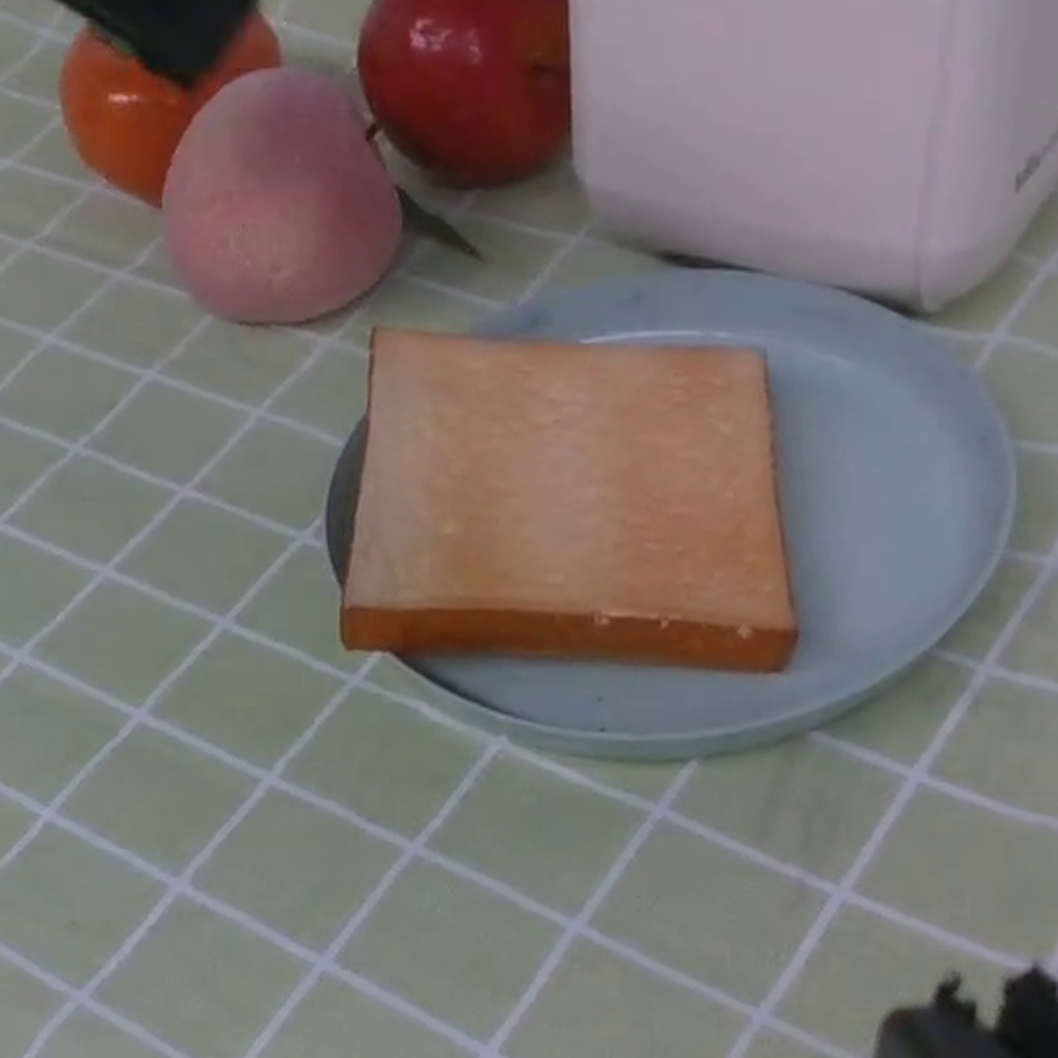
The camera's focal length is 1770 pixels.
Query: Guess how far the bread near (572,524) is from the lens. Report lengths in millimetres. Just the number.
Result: 471
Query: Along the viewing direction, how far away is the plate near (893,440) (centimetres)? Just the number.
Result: 50.5
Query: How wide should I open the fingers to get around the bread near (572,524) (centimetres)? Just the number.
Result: 11.3
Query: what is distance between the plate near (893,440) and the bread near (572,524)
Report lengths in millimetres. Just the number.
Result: 105
